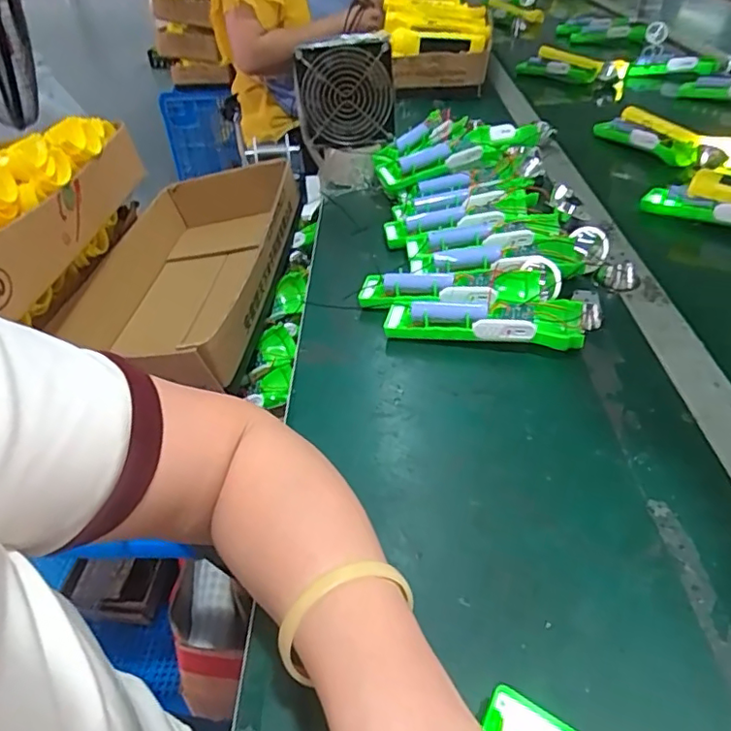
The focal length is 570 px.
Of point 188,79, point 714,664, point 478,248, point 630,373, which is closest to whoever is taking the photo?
point 714,664

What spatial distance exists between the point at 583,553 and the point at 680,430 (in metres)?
0.136

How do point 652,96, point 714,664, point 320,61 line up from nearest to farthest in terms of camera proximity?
point 714,664 < point 320,61 < point 652,96

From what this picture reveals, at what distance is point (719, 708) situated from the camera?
27.2 cm

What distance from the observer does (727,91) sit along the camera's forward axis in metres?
1.013

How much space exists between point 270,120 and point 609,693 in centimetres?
161.2

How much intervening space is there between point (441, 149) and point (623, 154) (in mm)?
342

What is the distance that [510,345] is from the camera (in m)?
0.493

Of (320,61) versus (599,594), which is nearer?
(599,594)

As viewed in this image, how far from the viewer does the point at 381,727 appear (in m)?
0.187

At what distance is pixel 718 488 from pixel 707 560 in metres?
0.060

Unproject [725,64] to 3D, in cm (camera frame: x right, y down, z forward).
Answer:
(73.7, -61.6, 116.8)

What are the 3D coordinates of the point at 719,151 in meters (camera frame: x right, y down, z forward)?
(0.475, -0.286, 0.765)

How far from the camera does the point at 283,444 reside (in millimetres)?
311

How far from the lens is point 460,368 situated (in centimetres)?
48.7

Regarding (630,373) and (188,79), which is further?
(188,79)

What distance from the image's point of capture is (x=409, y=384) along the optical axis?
1.549 feet

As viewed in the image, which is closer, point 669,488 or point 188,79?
point 669,488

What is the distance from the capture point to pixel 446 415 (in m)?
0.439

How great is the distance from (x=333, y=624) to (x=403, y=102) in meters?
1.102

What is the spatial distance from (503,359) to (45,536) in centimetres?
36.9

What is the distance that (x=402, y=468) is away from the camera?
400 mm

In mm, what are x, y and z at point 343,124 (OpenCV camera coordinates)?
(-29, -322, 761)
